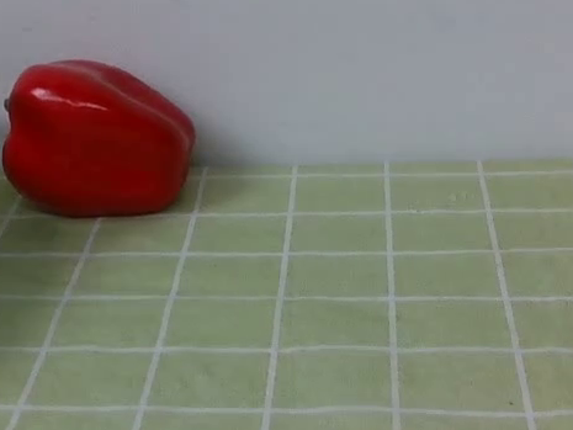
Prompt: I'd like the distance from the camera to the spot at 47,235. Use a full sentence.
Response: The distance between the lens and the spot at 47,235 is 21.6 inches.

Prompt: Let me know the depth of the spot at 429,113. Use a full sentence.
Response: Looking through the camera, the spot at 429,113 is about 23.3 inches away.

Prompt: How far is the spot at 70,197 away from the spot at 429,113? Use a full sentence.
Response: Measured point to point, the spot at 70,197 and the spot at 429,113 are 7.5 inches apart.

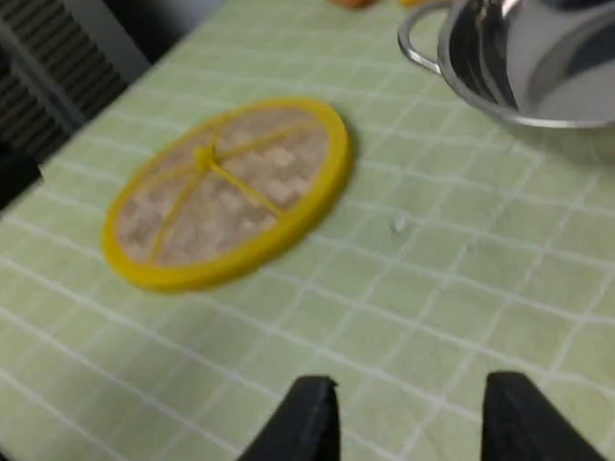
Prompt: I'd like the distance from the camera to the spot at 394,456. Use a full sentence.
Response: The distance between the lens and the spot at 394,456 is 17.7 inches.

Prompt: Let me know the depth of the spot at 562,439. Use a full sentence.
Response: Looking through the camera, the spot at 562,439 is about 3.6 inches away.

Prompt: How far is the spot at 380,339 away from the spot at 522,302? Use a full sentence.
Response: Measured point to point, the spot at 380,339 and the spot at 522,302 are 3.7 inches apart.

